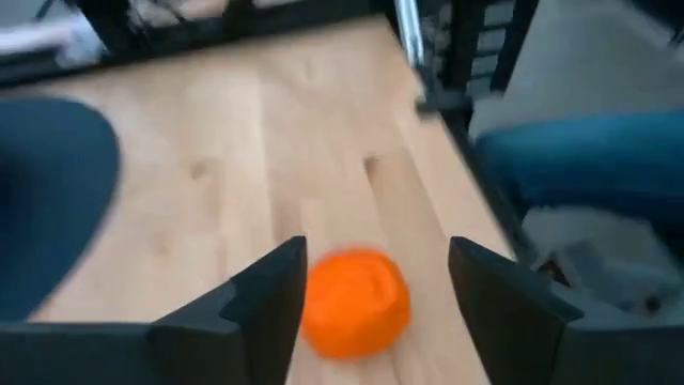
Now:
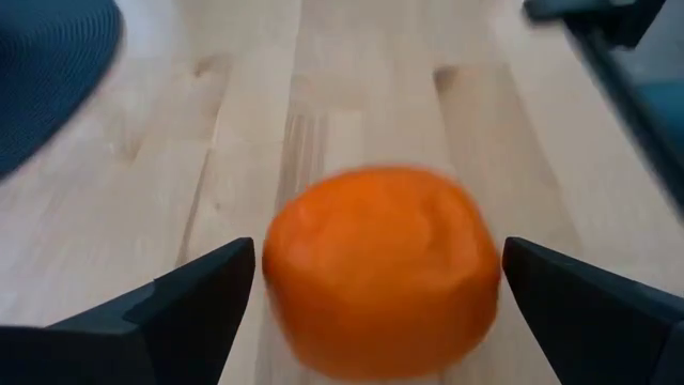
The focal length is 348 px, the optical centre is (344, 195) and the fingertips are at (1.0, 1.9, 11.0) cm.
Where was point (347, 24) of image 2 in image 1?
[297, 125]
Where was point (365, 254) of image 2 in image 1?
[347, 304]
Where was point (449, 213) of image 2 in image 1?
[380, 274]
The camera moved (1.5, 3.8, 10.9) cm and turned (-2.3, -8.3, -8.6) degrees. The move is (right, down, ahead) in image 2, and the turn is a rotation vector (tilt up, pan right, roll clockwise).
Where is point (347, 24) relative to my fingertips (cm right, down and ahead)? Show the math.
Match in image 1: (297, 125)
Lens distortion: small
Corrected for the turn = (297, 125) rotated by (2.3, 8.3, 8.6) degrees = (359, 108)
Shift in y = 108 − 24 = 84 px
Pixels from centre = 108 − 195 = -87 px
Depth = (focal length × move down − pixels from centre × move ahead) / shift = (348 × 3.8 − (-87) × 10.9) / 84 = (1322.4 − (-948.3)) / 84 = 2270.7 / 84 = 27.0 cm
Right of the camera = (x − centre x) × depth / focal length = (347 − 344) × 27.0 / 348 = 0.2 cm
Down from the camera = (y − centre y) × depth / focal length = (24 − 195) × 27.0 / 348 = -13.3 cm
From the fingertips = (right, down, depth) − fingertips = (0.2, -13.3, 27.0) − (1.0, 1.9, 11.0) = (-0.8, -15.2, 16.0) cm
Would the fingertips close on that exact spot? no
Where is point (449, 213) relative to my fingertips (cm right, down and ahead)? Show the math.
Match in image 1: (380, 274)
Lens distortion: small
Corrected for the turn = (380, 274) rotated by (2.3, 8.3, 8.6) degrees = (420, 269)
Shift in y = 269 − 213 = 56 px
Pixels from centre = 269 − 195 = 74 px
Depth = (focal length × move down − pixels from centre × move ahead) / shift = (348 × 3.8 − 74 × 10.9) / 56 = (1322.4 − 806.6) / 56 = 515.8 / 56 = 9.2 cm
Right of the camera = (x − centre x) × depth / focal length = (449 − 344) × 9.2 / 348 = 2.8 cm
Down from the camera = (y − centre y) × depth / focal length = (213 − 195) × 9.2 / 348 = 0.5 cm
From the fingertips = (right, down, depth) − fingertips = (2.8, 0.5, 9.2) − (1.0, 1.9, 11.0) = (1.8, -1.4, -1.8) cm
Would the fingertips close on that exact spot? no
